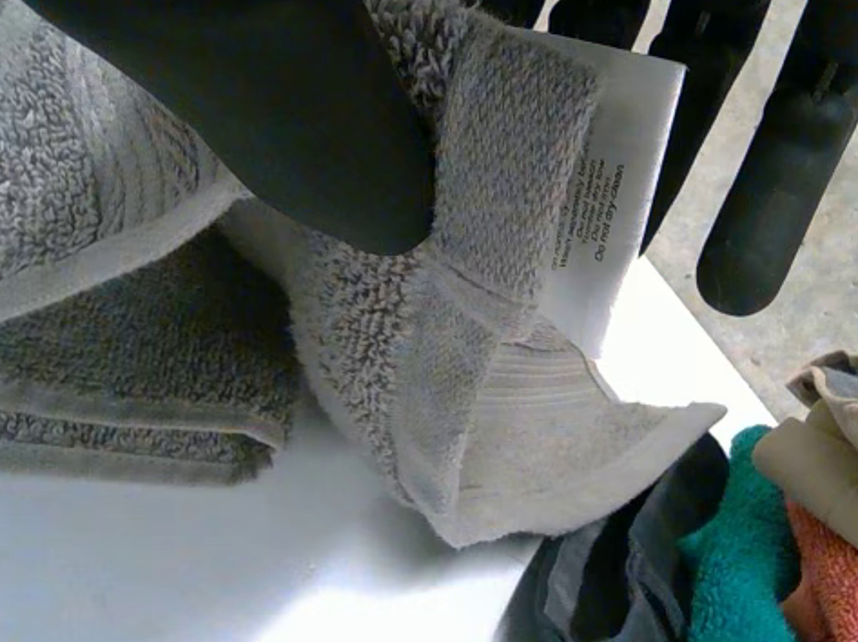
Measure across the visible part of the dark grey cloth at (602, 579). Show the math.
Physical size ≈ 5.4 cm
Endpoints: (540, 573), (690, 588)
Size in the image = √((690 - 540)² + (588 - 573)²) = 151 px
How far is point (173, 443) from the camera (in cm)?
20.0
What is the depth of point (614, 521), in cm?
30.7
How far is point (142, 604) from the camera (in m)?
0.173
